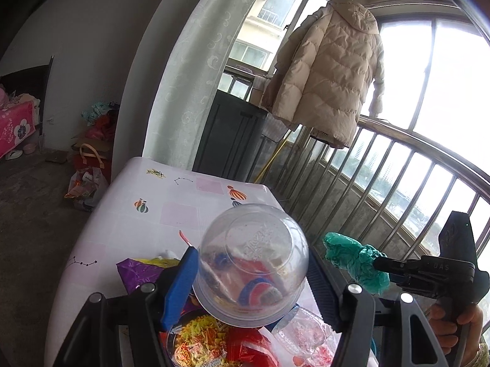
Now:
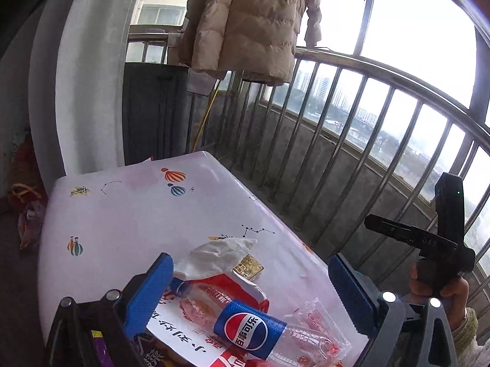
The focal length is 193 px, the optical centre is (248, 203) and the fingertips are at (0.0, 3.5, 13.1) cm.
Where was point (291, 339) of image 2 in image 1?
[295, 328]
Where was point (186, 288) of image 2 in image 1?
[227, 264]
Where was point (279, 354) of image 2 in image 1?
[285, 337]
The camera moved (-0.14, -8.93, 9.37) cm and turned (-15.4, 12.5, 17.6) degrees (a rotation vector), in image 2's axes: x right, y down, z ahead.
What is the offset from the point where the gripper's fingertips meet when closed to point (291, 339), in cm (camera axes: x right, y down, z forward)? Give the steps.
Same point in image 1: (295, 328)
Lens distortion: too large to triangulate
Depth by eye ≈ 22.5 cm
Right of the camera ≈ 6.2 cm
Down from the camera ≈ 19.7 cm
From the fingertips = (right, down, depth) - fingertips = (6.2, 19.7, 22.5) - (0.0, 3.5, 13.1) = (6.2, 16.2, 9.4) cm
Between the fingers? no
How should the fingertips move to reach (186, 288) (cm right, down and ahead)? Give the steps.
Same point in image 1: (227, 264)
Lens distortion: too large to triangulate
Depth by eye ≈ 24.3 cm
Right of the camera ≈ -8.7 cm
Down from the camera ≈ 12.0 cm
From the fingertips = (right, down, depth) - fingertips = (-8.7, 12.0, 24.3) - (0.0, 3.5, 13.1) = (-8.7, 8.5, 11.2) cm
Between the fingers? no
